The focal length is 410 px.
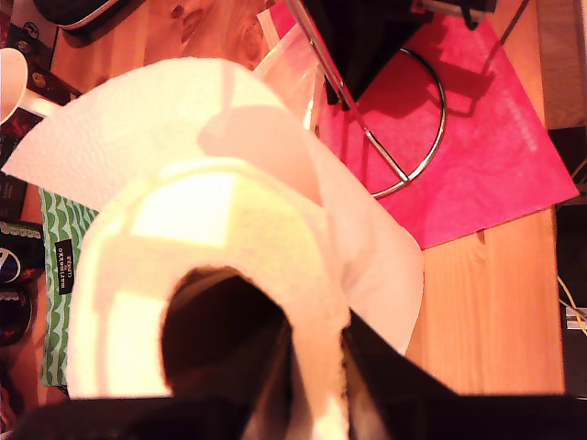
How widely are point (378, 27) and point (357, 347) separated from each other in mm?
237

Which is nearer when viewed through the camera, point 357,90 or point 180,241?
point 180,241

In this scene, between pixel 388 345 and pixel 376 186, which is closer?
pixel 388 345

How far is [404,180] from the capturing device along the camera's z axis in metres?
0.316

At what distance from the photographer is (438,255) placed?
30.1cm

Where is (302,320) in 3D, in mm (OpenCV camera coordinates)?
(0, 21, 90)

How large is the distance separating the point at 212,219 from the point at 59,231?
389mm

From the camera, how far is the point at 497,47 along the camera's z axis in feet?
1.017

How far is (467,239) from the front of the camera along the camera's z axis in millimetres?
296

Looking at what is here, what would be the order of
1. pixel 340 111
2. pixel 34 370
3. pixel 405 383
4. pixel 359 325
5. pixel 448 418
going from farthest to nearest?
pixel 34 370, pixel 340 111, pixel 359 325, pixel 405 383, pixel 448 418

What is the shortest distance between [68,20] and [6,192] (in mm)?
197

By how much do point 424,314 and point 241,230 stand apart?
23.8cm

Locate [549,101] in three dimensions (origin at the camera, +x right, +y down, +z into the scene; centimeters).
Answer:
(17.5, -8.7, 29.2)

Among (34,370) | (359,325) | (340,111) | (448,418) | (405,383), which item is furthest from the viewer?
(34,370)

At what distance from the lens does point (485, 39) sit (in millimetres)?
314

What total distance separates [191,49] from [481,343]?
37.4 cm

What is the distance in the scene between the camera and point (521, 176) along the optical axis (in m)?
0.290

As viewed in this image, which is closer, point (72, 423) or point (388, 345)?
point (72, 423)

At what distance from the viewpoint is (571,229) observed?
0.908ft

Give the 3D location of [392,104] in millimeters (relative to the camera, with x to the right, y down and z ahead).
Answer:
(74, -96, 333)

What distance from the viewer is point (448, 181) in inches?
12.08

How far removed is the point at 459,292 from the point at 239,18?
0.321m

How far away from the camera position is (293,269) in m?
0.091
